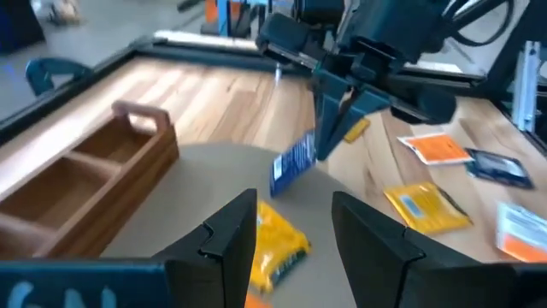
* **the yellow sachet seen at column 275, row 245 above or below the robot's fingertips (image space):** below
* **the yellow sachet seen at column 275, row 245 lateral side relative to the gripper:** left
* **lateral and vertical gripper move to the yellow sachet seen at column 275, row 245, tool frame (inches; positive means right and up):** (-0.4, -4.5)
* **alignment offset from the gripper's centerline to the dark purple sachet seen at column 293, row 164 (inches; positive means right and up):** (0.3, -2.0)
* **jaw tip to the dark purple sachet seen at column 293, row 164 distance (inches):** 7.1
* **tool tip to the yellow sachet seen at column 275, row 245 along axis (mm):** 123
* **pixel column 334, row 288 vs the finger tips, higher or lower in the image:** lower
